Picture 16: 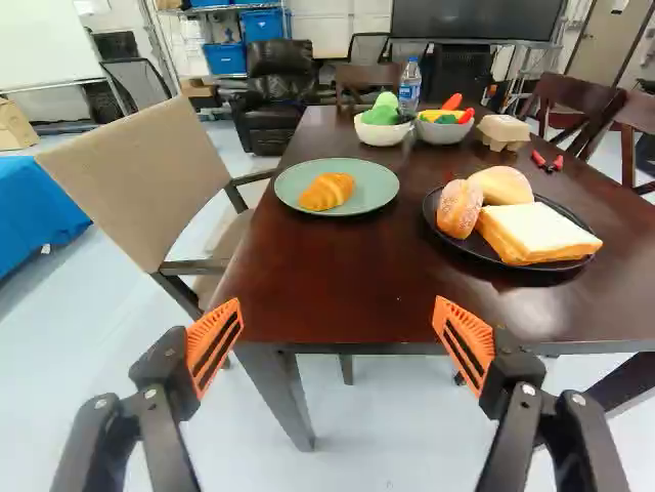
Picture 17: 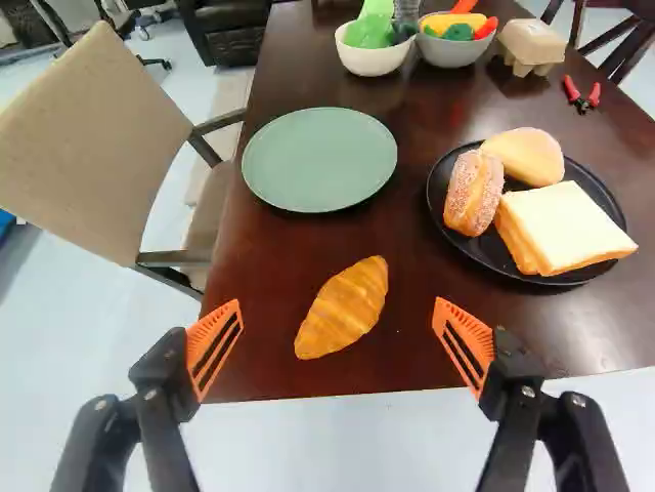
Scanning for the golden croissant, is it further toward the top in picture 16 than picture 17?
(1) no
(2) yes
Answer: 2
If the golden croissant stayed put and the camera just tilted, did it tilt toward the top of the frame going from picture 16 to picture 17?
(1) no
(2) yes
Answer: 2
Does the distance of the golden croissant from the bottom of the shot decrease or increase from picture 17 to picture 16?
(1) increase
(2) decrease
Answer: 1
